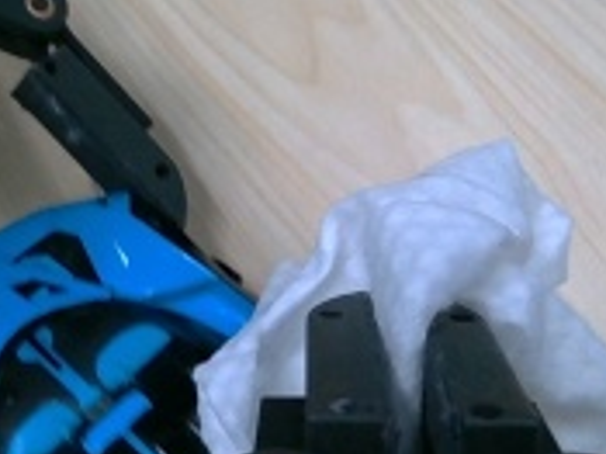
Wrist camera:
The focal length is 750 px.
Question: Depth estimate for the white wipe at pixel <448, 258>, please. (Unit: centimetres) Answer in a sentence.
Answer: The z-distance from the camera to the white wipe at pixel <448, 258> is 9.4 centimeters.

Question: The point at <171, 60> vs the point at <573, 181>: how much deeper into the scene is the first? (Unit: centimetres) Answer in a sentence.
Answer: Taking the point at <573, 181> as the reference, the point at <171, 60> is farther away by 2.8 centimeters.

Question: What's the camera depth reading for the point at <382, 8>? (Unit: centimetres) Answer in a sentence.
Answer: In this image, the depth of the point at <382, 8> is roughly 19.7 centimeters.

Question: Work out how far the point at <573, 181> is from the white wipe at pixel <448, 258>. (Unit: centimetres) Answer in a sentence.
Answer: The point at <573, 181> and the white wipe at pixel <448, 258> are 8.4 centimeters apart.

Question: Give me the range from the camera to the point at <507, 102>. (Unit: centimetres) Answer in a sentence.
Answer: From the lens, the point at <507, 102> is about 17.8 centimeters away.

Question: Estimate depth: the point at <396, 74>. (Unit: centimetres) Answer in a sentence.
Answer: Looking through the camera, the point at <396, 74> is about 18.5 centimeters away.

